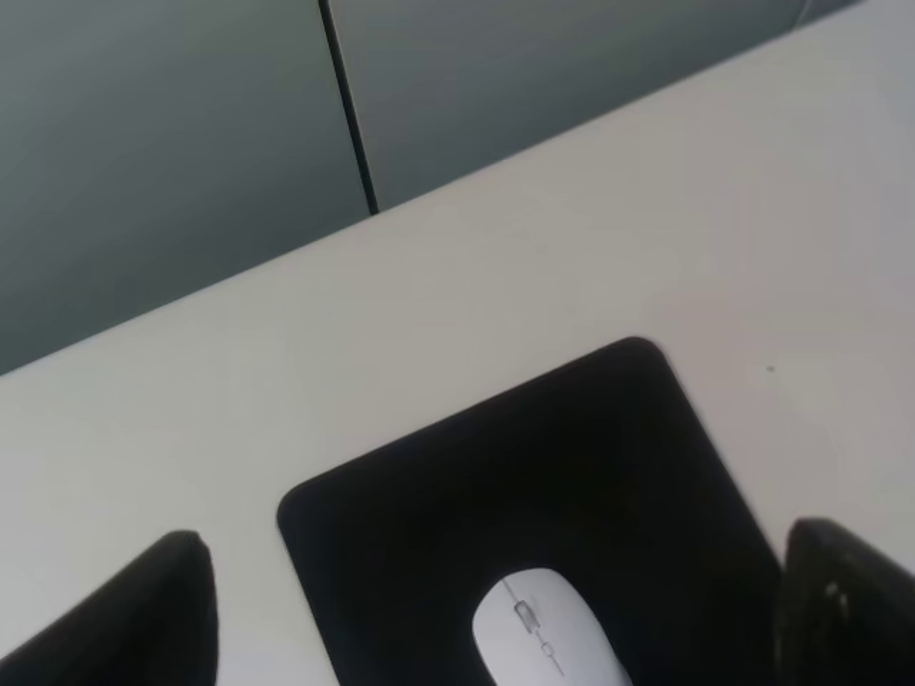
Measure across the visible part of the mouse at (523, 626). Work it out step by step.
Actual size ≈ 6.6 cm
Endpoints: (472, 626), (601, 626)
Apparent size = 601 - 472 = 129 px
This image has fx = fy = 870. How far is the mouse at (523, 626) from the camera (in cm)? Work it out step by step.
Depth = focal length · actual size / apparent size = 870 · 6.6 / 129 = 44.5 cm
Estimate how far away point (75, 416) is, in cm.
50.5
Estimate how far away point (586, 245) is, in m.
0.528
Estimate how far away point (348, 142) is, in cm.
67.9
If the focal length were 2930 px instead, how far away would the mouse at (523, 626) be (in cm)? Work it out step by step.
Depth = focal length · actual size / apparent size = 2930 · 6.6 / 129 = 149.9 cm
